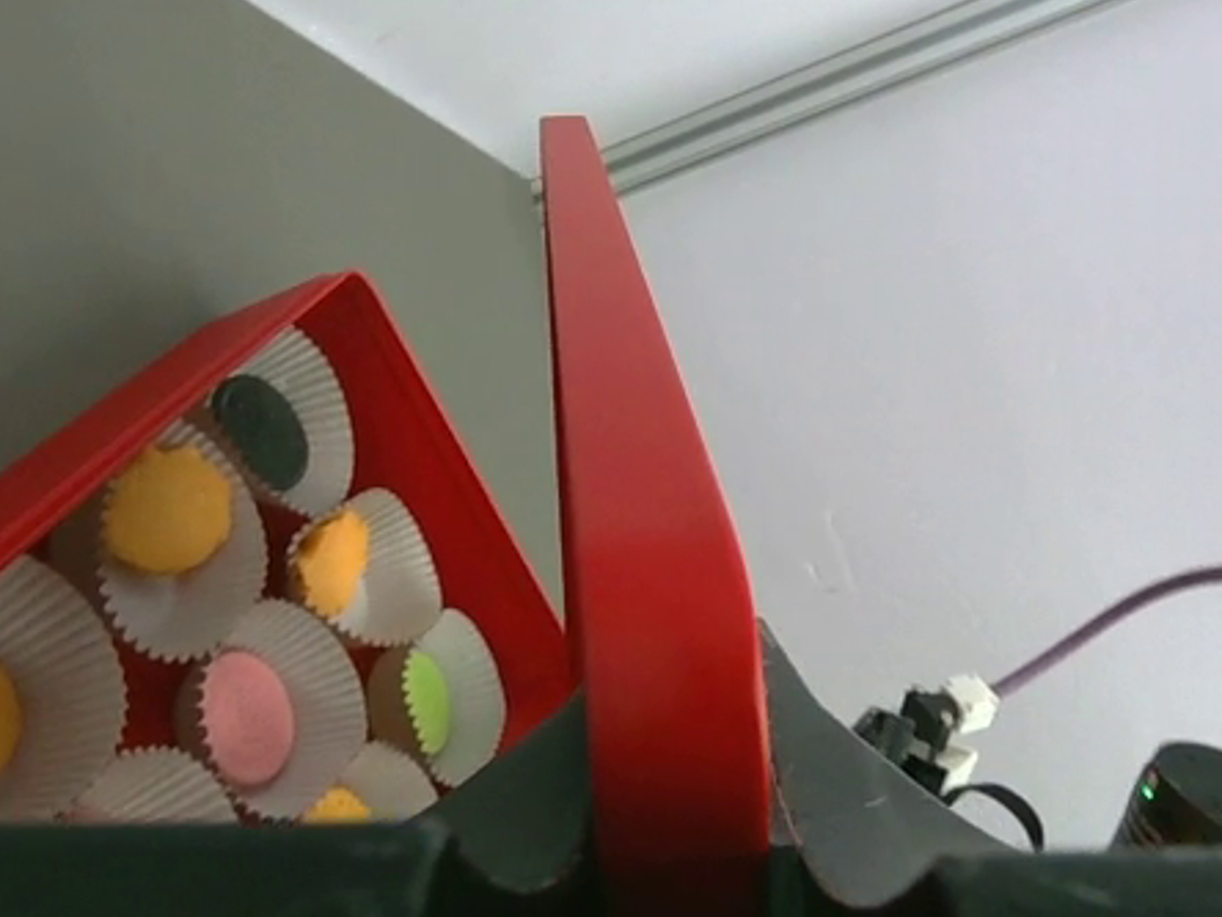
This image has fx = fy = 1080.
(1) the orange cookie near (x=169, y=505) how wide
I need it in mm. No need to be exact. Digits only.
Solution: 39
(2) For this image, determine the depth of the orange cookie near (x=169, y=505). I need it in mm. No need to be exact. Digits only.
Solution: 336
